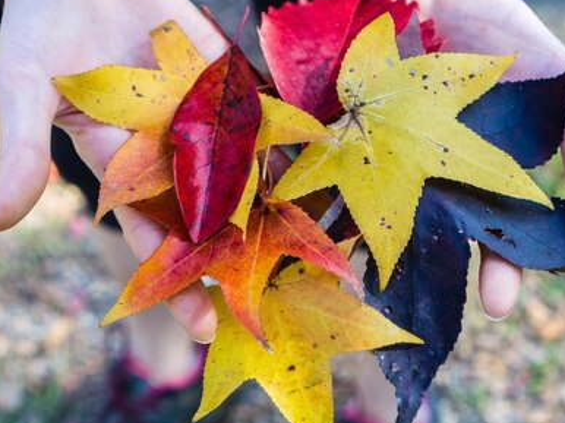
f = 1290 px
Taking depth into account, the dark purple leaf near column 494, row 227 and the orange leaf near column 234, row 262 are 0.108m apart.
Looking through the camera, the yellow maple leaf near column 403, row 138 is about 0.530m away.
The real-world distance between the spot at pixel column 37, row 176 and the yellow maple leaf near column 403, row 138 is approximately 0.148m.
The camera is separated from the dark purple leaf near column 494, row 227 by 0.533m.
